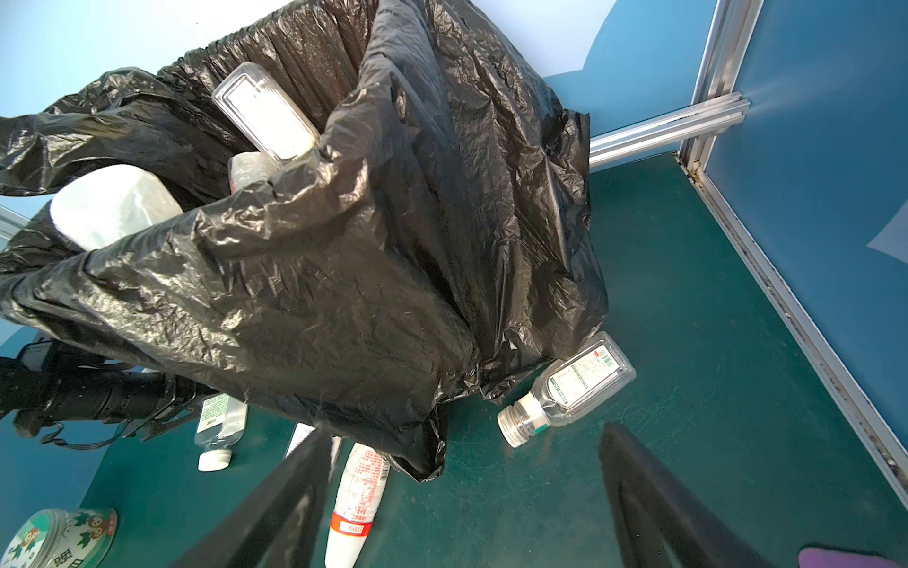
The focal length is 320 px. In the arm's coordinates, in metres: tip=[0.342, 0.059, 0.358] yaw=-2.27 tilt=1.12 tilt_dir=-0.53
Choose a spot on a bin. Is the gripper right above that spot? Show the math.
Bin: pixel (393, 246)
Going straight down, the gripper lands at: (552, 493)
Error right in the picture ~ -0.040 m
Error up in the picture ~ 0.096 m
Picture right, in the arm's axes = (cos(yaw), sin(yaw)) = (cos(-2.27), sin(-2.27)) = (-0.644, -0.765)
Picture up, in the arm's axes = (-sin(yaw), cos(yaw)) = (0.765, -0.644)
Move = error right * picture right + error up * picture up = -0.040 * (-0.644, -0.765) + 0.096 * (0.765, -0.644) = (0.099, -0.031) m
Goal = tip + move = (0.342, 0.059) + (0.099, -0.031) = (0.441, 0.028) m
Distance to move = sqrt(0.099**2 + (-0.031)**2) = 0.104 m
Lined up (within 0.02 m)? 0.104 >= 0.02, so no
